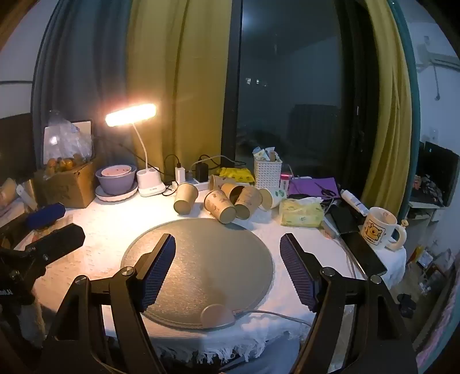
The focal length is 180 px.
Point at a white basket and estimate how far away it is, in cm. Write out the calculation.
Position in the image: (267, 172)
Edges: (254, 173), (280, 176)
Size in the image = √((280 − 254)² + (176 − 173)²) = 26 px
Real size ≈ 10.1 cm
Depth = focal length × real size / size in the image = 180 × 10.1 / 26 = 69.9 cm
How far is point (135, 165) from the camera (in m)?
0.636
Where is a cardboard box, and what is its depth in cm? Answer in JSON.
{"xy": [75, 186], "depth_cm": 41.7}
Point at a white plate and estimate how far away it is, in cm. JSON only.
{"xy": [101, 195], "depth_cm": 51.8}
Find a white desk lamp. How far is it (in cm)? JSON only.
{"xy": [149, 179], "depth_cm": 62.4}
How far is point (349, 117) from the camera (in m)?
0.884
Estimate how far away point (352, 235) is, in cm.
38.2
